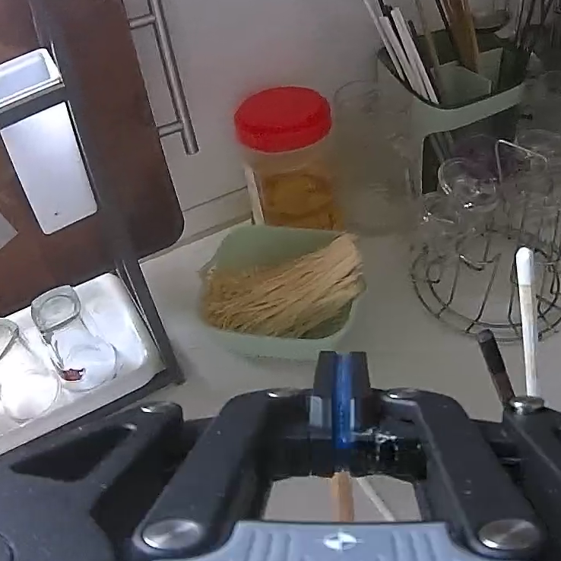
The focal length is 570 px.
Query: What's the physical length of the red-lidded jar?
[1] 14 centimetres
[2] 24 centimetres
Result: 1
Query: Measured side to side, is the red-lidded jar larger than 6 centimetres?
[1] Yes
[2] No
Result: 1
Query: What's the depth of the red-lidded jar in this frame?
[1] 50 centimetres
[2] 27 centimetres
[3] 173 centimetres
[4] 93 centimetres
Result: 1
